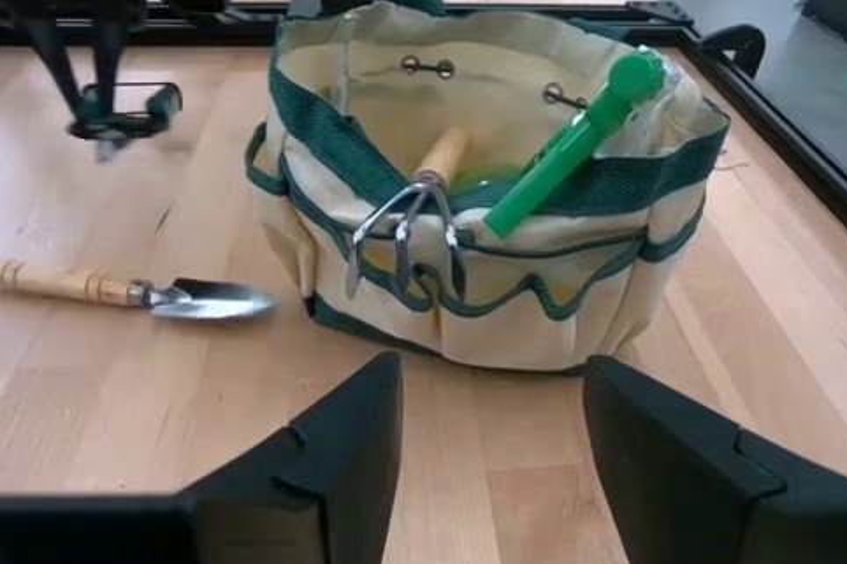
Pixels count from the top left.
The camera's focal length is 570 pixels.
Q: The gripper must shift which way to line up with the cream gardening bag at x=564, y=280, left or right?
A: Right
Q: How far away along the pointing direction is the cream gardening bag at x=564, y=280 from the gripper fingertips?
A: 12.0 centimeters
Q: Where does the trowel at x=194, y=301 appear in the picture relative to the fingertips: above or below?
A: Above
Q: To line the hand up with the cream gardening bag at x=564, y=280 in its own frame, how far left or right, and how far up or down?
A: Right 3.6 centimeters and down 2.2 centimeters
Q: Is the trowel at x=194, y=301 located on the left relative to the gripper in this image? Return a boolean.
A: True
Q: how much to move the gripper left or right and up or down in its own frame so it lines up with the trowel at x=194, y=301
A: Left 15.3 centimeters and down 6.3 centimeters
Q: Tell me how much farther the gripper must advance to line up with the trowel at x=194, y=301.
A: 19.7 centimeters
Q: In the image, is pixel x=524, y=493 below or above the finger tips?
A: Below
